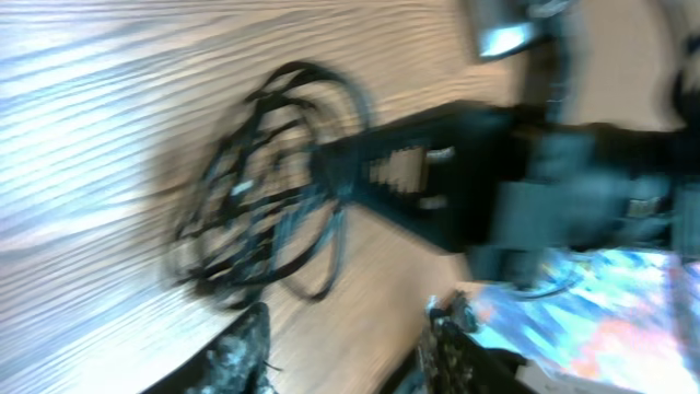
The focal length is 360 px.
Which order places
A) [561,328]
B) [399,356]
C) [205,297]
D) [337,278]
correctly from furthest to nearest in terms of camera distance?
1. [561,328]
2. [399,356]
3. [337,278]
4. [205,297]

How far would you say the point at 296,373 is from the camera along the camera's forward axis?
0.39 metres

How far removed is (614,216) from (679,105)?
0.05 metres

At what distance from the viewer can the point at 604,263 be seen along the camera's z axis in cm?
89.6

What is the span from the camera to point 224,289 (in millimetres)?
323

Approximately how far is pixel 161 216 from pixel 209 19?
0.576 feet

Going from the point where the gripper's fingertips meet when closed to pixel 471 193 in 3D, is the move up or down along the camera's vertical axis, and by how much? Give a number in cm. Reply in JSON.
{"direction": "up", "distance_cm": 3.6}

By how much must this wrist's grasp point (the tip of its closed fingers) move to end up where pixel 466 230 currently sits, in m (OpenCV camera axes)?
(0.050, -0.020, 0.055)

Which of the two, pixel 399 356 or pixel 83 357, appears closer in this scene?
pixel 83 357

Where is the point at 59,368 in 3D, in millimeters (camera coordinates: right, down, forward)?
(-199, 116, 240)

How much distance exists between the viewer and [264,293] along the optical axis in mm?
358

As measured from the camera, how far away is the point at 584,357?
100.0 cm

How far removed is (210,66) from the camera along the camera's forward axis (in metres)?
0.31

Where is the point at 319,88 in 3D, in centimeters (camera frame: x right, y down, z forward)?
(-3.6, -12.5, 40.7)

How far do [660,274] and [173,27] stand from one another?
1077 mm

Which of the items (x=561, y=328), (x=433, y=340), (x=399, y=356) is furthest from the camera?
(x=561, y=328)

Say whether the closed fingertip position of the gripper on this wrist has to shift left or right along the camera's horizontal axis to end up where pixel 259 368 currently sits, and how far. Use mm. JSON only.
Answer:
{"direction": "left", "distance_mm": 21}

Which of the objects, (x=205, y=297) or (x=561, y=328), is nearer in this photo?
(x=205, y=297)

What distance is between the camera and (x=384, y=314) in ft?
1.64

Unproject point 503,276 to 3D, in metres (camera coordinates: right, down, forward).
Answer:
(0.059, 0.030, 0.137)

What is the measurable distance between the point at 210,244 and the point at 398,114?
320 mm

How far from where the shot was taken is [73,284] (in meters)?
0.24

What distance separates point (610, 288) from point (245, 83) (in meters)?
1.01

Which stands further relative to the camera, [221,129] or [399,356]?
[399,356]

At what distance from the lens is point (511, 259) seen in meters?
0.13

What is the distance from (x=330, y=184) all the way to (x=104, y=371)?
23.5 cm

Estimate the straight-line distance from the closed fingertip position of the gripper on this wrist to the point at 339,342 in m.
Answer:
0.37
